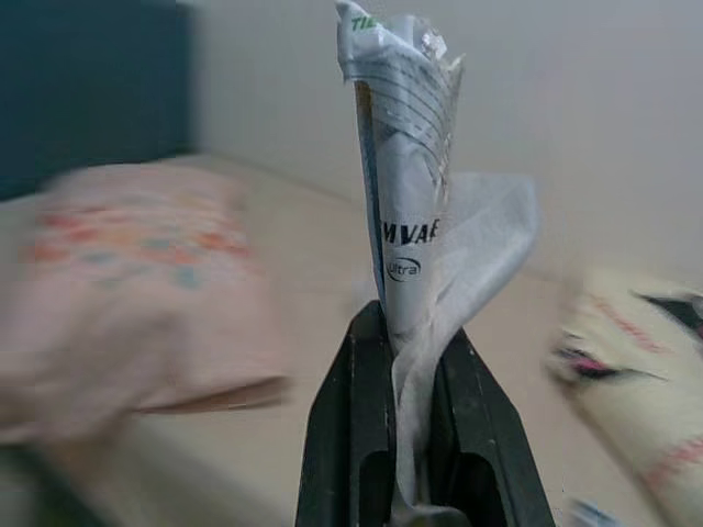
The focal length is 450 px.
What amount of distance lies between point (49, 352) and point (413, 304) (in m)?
0.569

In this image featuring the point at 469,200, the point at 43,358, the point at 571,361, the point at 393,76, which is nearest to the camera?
the point at 393,76

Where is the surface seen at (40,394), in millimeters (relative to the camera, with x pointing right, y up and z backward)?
(-362, -157, -511)

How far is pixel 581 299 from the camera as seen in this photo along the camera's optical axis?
36.06 inches

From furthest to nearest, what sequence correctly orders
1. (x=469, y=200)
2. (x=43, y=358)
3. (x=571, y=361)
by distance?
(x=571, y=361) > (x=43, y=358) > (x=469, y=200)

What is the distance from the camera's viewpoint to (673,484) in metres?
0.548

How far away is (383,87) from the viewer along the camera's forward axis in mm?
69

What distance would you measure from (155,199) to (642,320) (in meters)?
0.945

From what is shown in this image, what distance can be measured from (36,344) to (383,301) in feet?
1.863

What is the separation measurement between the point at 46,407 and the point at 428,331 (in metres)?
0.600

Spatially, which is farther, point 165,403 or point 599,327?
point 599,327

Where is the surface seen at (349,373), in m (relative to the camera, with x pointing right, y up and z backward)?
(-0.001, -0.020, -0.076)

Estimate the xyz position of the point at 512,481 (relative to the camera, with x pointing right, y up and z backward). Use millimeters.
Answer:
(23, -31, -63)

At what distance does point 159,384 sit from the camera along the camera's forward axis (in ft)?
1.826

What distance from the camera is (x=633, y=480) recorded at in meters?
0.600

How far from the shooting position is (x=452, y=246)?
0.294 feet

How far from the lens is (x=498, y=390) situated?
74 millimetres

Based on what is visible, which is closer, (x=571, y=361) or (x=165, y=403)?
(x=165, y=403)

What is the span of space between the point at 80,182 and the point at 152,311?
1.486 ft

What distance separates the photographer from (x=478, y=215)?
0.097 meters

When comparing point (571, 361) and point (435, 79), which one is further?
point (571, 361)

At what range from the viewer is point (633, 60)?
2.859 ft

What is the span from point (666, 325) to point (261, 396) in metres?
0.777
